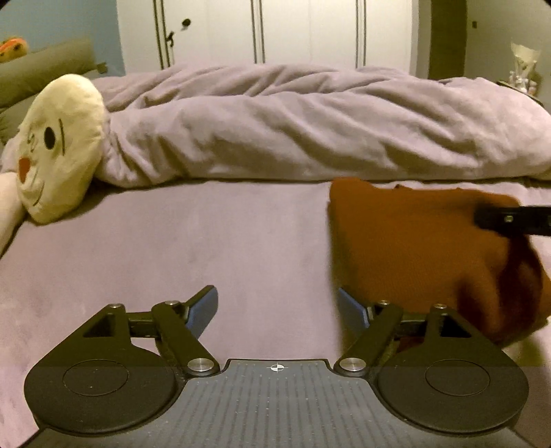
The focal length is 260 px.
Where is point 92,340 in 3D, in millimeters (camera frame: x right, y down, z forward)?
(-58, 35, 60)

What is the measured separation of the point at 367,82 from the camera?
17.57 inches

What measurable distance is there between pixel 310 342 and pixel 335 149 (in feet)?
0.923

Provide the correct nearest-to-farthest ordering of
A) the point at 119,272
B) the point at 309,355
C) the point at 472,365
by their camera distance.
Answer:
the point at 472,365, the point at 309,355, the point at 119,272

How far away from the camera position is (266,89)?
49.4cm

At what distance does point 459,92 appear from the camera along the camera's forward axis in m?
0.354

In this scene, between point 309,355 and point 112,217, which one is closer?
point 309,355

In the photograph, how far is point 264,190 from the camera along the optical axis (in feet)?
1.296

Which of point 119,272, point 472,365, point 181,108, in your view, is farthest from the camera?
point 181,108

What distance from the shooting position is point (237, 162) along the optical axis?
15.84 inches

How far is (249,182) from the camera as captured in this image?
1.366 ft

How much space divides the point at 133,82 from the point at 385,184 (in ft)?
2.384

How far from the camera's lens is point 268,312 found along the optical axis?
23.5 centimetres

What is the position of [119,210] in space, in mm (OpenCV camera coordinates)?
(-261, -29, 375)

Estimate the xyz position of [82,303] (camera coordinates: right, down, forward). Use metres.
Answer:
(-0.231, 0.089, 0.235)

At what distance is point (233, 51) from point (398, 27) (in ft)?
4.426

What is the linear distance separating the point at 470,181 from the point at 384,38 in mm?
1867

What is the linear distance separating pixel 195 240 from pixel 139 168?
21.0 cm

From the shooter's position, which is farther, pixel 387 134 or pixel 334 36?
pixel 334 36

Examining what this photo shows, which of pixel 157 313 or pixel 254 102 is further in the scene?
pixel 254 102

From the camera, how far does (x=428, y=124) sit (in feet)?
1.220

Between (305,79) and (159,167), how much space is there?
346 millimetres

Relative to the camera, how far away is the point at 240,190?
0.398 m
